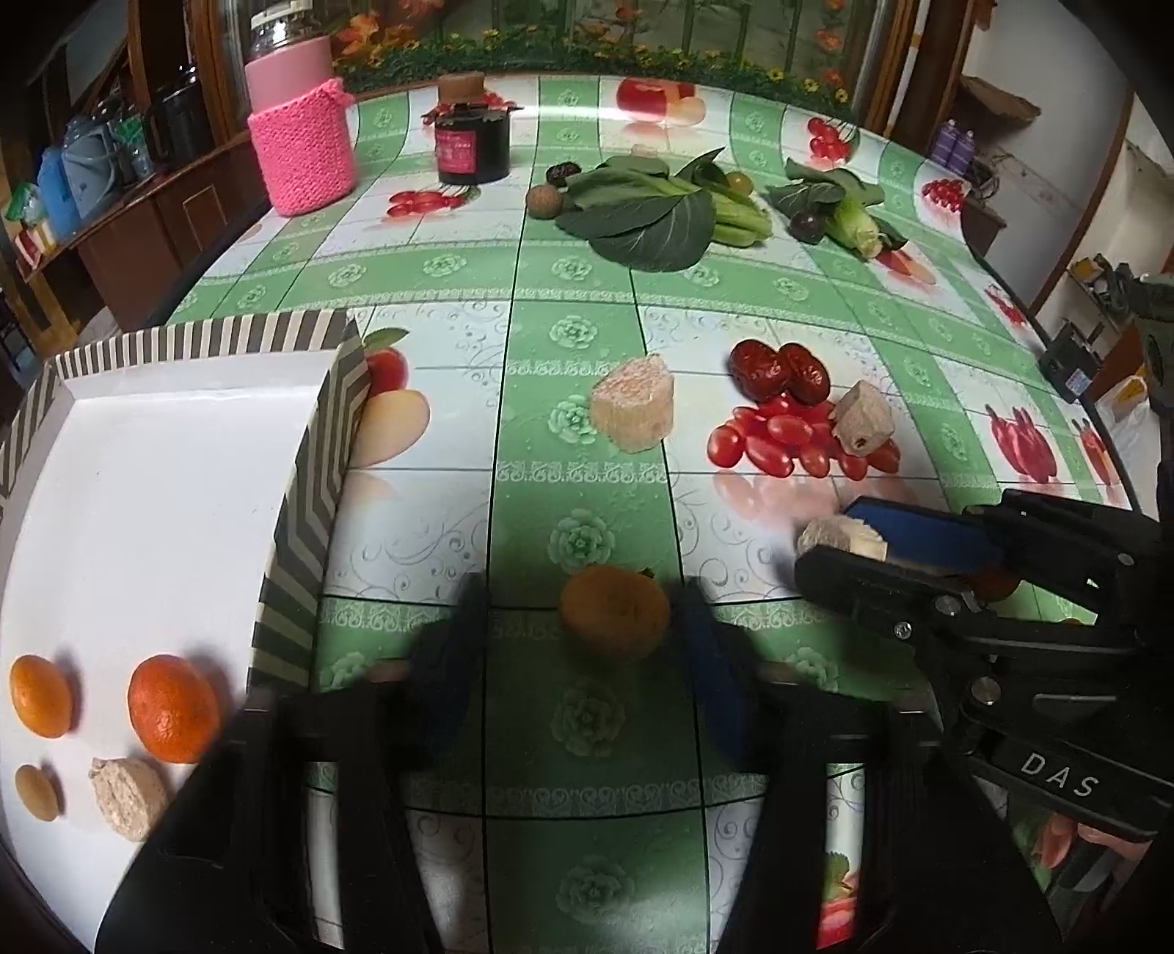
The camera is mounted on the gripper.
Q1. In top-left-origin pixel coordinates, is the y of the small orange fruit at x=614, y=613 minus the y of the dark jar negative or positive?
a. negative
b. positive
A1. b.

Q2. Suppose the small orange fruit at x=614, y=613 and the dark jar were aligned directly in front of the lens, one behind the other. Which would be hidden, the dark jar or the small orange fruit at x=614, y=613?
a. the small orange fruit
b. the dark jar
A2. b.

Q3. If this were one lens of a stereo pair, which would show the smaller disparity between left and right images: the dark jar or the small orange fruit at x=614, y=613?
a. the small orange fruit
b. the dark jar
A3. b.

